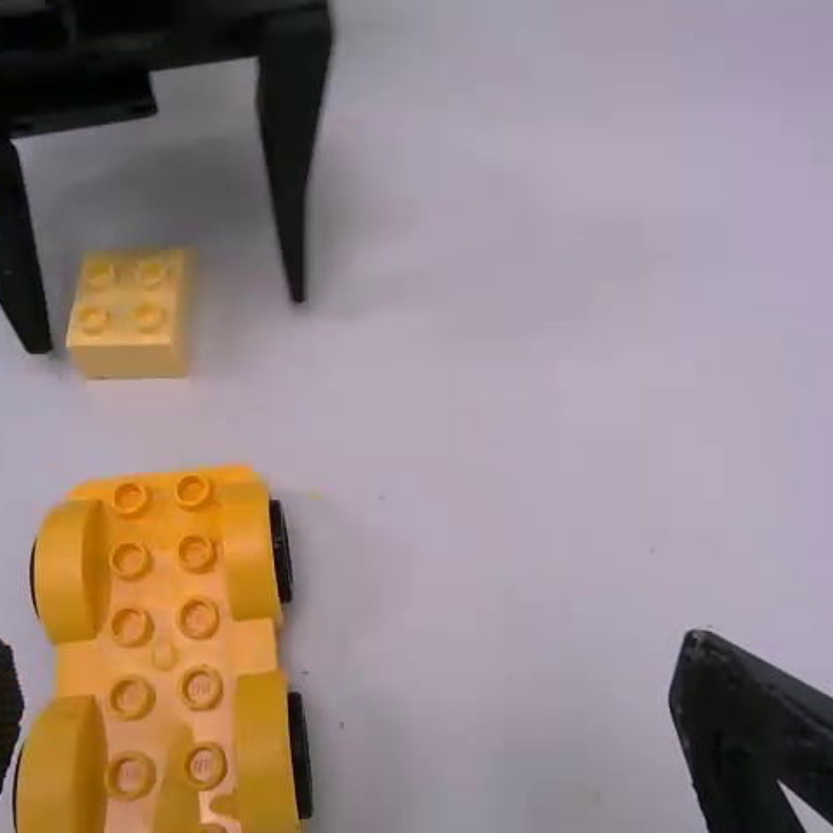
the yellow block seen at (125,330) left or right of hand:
left
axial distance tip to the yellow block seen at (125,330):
0.125 m
